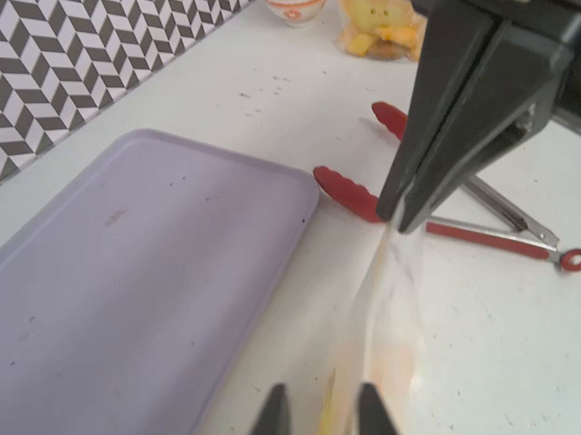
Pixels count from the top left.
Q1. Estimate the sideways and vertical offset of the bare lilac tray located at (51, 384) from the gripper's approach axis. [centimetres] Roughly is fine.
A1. The gripper should go 18 cm left and 19 cm down.

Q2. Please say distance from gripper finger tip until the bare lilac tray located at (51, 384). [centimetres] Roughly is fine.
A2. My estimate: 29 cm.

